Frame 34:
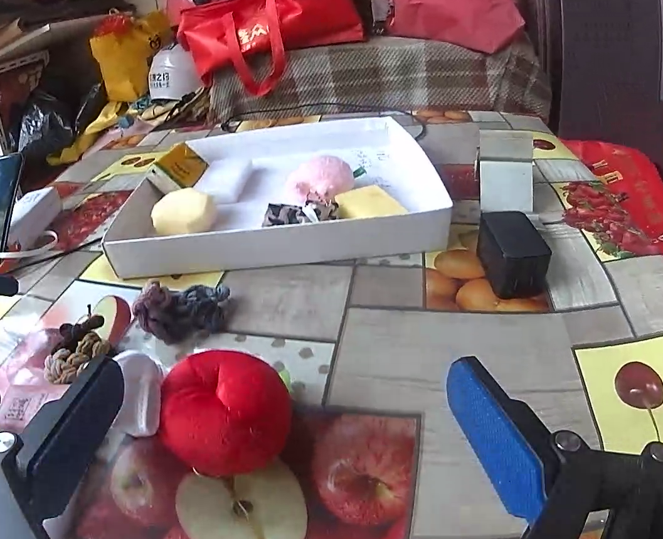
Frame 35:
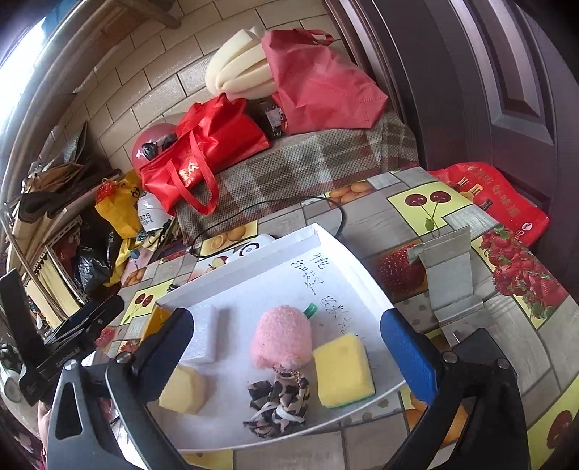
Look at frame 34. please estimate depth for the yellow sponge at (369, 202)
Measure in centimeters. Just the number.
32.2
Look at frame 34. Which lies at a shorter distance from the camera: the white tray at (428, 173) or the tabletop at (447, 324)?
tabletop
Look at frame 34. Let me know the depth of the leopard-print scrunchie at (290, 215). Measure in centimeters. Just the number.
30.2
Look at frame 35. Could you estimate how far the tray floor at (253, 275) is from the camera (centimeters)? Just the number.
33.5
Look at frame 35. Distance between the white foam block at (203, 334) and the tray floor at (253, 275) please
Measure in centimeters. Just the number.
12.0
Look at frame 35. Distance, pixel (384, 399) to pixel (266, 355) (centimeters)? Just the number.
11.4
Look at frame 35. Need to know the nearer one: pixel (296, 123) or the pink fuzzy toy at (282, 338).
pink fuzzy toy at (282, 338)
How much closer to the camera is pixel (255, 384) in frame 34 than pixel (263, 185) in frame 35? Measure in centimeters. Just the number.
41.0
